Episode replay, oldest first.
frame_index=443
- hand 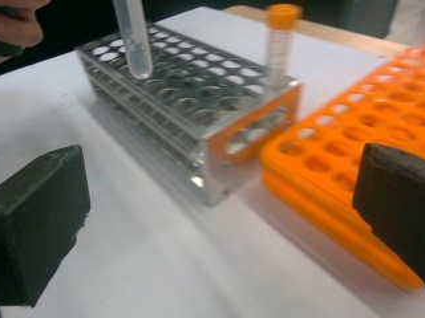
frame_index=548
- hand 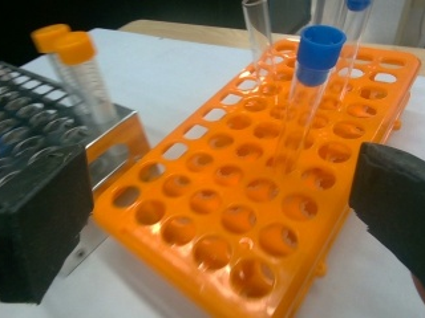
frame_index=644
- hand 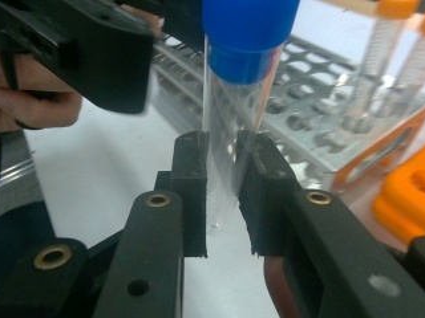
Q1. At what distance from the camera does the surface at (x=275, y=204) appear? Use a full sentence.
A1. From where the picture was taken, the surface at (x=275, y=204) is about 79 mm away.

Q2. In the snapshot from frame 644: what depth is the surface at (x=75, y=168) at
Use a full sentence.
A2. The surface at (x=75, y=168) sits 276 mm from the camera.

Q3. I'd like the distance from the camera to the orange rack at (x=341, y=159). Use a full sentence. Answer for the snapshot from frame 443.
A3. The camera sees the orange rack at (x=341, y=159) at a depth of 199 mm.

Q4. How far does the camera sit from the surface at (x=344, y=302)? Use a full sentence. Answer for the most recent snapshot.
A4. Seen from the camera, the surface at (x=344, y=302) lies at a depth of 49 mm.

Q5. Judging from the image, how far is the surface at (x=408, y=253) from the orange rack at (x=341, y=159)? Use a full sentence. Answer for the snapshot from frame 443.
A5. The surface at (x=408, y=253) and the orange rack at (x=341, y=159) sit about 142 mm from each other.

